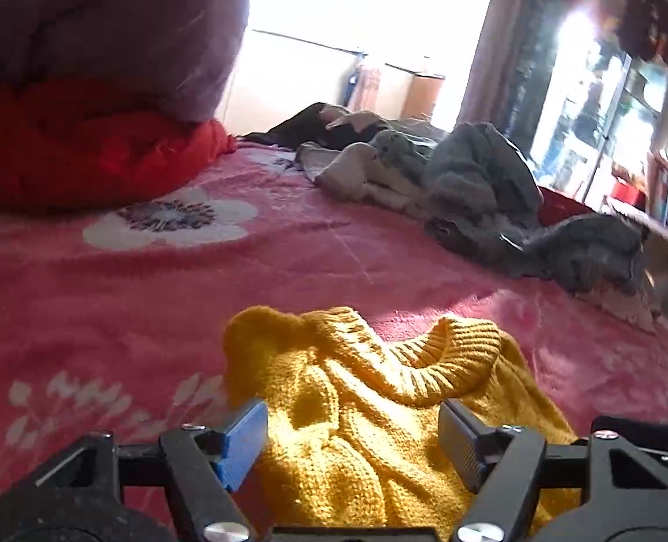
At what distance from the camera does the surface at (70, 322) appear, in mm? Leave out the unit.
254

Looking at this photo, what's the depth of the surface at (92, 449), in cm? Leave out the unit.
8.1

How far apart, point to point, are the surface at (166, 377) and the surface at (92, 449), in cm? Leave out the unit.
16.7

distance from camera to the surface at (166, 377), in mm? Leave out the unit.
240

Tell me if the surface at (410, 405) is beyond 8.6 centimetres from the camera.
Yep

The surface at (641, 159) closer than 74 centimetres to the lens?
Nope

